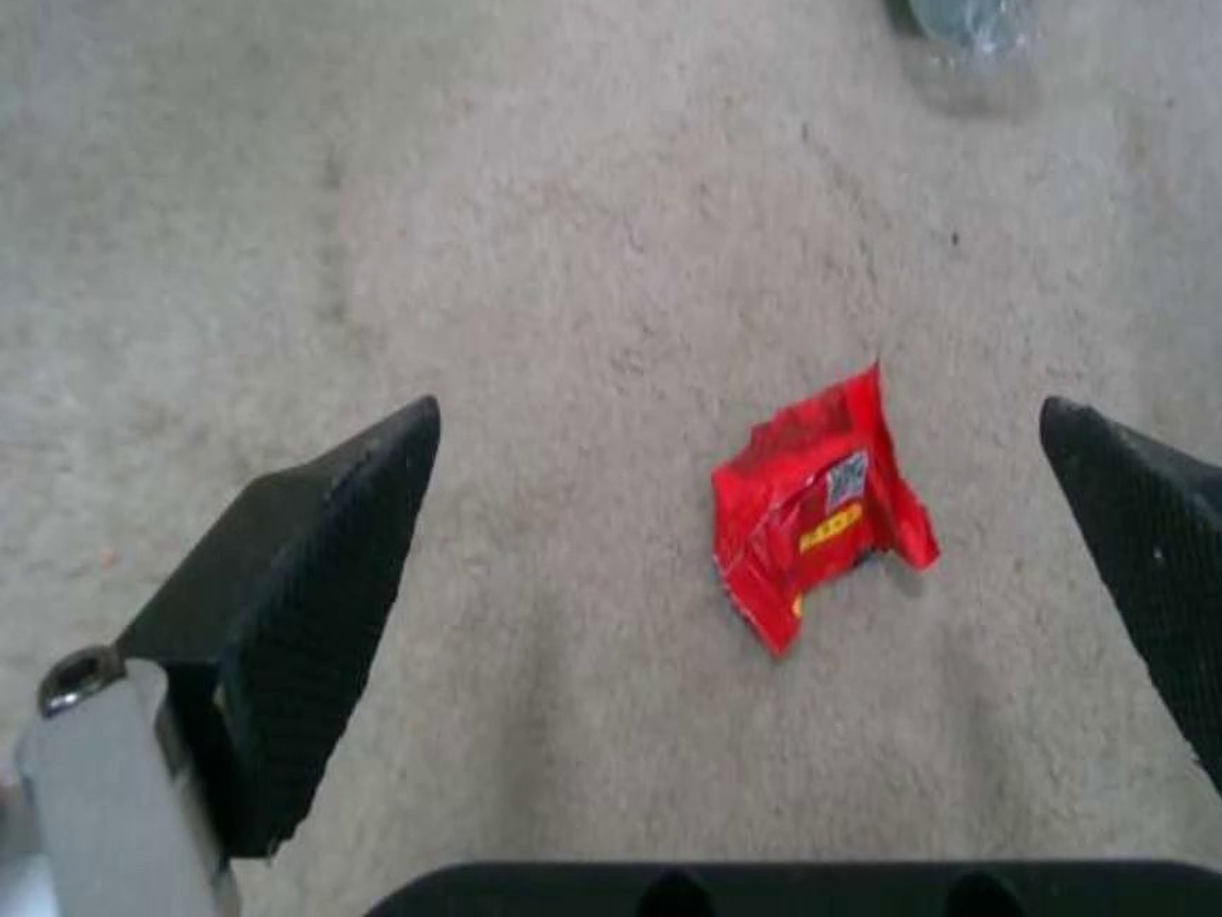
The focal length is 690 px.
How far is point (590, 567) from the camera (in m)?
0.185
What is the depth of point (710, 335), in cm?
21.7
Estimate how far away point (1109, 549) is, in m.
0.104
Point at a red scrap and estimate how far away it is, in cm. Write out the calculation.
Position in the image: (820, 511)
Edge pixels: (717, 566), (900, 470)
Span in pixels = sqrt((900 - 717)^2 + (566 - 470)^2) = 207 px
Physical span ≈ 5.7 cm
Distance from the camera = focal length * physical span / span in pixels = 690 * 5.7 / 207 = 19.0 cm
